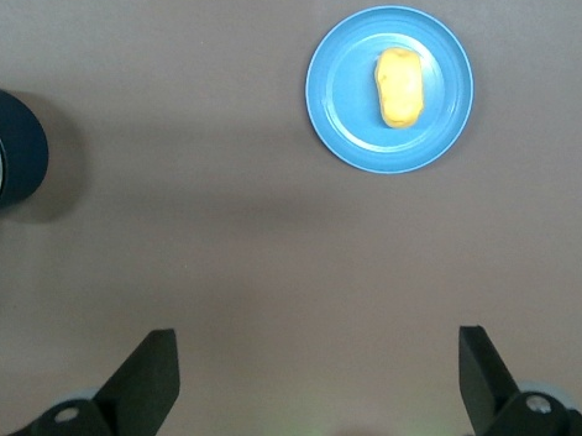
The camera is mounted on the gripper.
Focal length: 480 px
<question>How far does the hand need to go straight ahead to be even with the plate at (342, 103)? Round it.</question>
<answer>roughly 0.43 m</answer>
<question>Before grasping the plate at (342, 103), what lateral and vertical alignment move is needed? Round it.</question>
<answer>right: 0.01 m, up: 0.08 m</answer>
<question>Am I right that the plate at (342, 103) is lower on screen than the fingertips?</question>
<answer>no</answer>
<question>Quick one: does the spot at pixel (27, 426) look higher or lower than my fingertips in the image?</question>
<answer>lower</answer>
